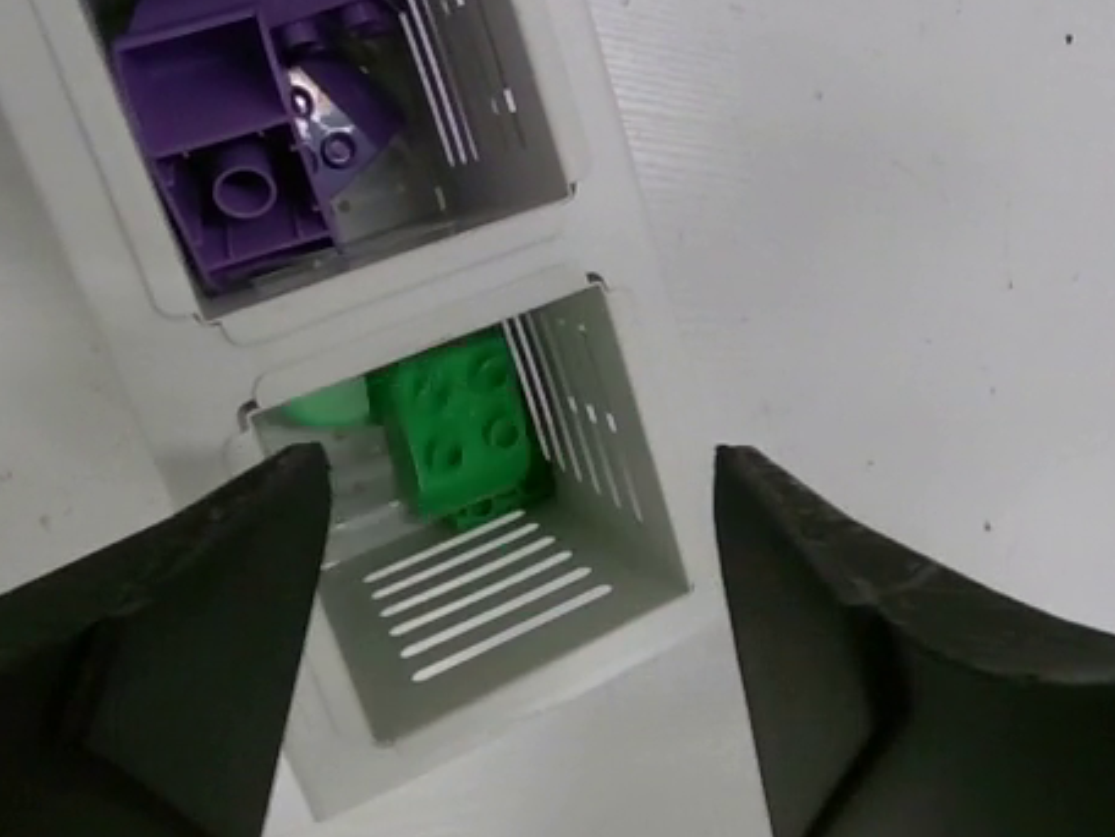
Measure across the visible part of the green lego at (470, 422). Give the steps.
Real size ≈ 3.9 cm
Edge pixels: (389, 450), (524, 405)
Apparent size = √((524 - 389)² + (450 - 405)²) = 142 px
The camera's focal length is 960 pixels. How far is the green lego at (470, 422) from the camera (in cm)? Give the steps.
Distance from the camera = focal length · real size / apparent size = 960 · 3.9 / 142 = 26.4 cm
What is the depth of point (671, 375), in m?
0.202
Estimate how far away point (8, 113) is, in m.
0.156
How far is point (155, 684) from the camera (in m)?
0.088
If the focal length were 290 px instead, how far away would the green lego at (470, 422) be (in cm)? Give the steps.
Distance from the camera = focal length · real size / apparent size = 290 · 3.9 / 142 = 8.0 cm
